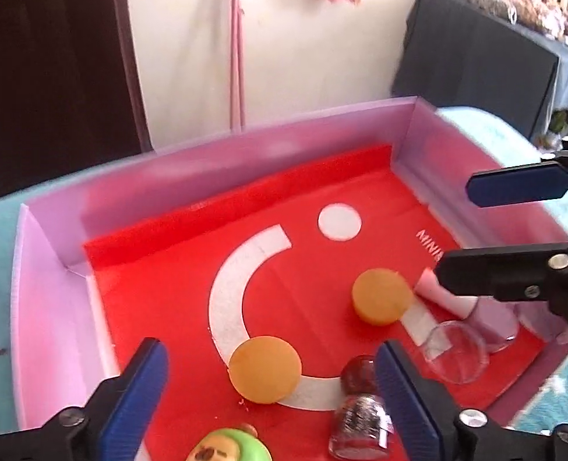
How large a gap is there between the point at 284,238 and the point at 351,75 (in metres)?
1.308

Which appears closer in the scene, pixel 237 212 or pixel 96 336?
pixel 96 336

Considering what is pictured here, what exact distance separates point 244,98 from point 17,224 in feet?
3.629

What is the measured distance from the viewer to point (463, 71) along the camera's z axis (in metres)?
1.108

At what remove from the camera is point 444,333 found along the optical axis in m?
0.208

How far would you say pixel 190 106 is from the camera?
1.192 m

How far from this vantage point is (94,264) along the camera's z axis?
21.5 centimetres

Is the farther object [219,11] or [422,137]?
[219,11]

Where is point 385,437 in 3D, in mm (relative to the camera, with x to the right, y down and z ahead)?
(49, 96, 143)

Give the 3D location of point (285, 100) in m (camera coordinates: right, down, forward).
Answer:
(0.007, -0.502, 1.326)

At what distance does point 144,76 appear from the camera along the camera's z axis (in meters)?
1.040

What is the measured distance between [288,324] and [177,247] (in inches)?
3.65

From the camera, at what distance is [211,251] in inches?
9.43

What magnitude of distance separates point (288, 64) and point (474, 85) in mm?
679

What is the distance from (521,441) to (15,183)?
1234 mm

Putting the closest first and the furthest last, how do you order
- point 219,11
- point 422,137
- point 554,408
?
point 554,408, point 422,137, point 219,11

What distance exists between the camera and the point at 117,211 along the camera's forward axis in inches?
8.42

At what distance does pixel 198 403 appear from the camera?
173 mm

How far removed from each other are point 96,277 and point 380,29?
141.1 centimetres

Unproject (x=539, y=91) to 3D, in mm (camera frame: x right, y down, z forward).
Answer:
(796, -444, 852)

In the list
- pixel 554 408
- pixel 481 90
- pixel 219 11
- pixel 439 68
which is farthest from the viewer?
pixel 439 68

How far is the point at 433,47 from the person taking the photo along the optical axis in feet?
3.917

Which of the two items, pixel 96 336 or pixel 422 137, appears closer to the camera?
pixel 96 336
